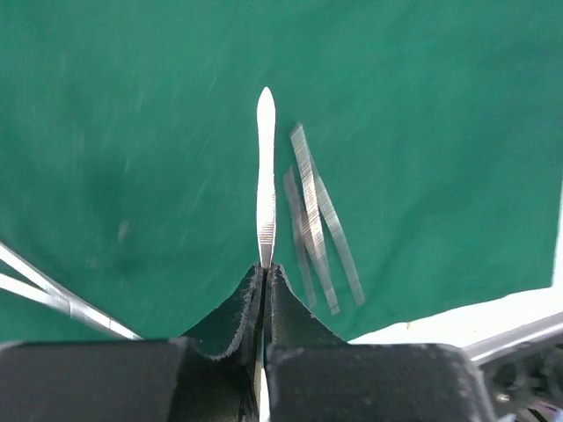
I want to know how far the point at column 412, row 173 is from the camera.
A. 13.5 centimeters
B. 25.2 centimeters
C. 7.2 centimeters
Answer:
B. 25.2 centimeters
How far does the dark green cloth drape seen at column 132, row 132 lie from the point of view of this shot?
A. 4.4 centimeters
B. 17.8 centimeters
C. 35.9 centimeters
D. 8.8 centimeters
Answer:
B. 17.8 centimeters
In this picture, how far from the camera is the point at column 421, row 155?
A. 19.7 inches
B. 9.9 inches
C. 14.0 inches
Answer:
B. 9.9 inches
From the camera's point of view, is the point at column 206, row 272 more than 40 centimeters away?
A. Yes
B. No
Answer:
B. No
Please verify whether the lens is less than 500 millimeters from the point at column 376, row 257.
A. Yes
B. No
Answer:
A. Yes
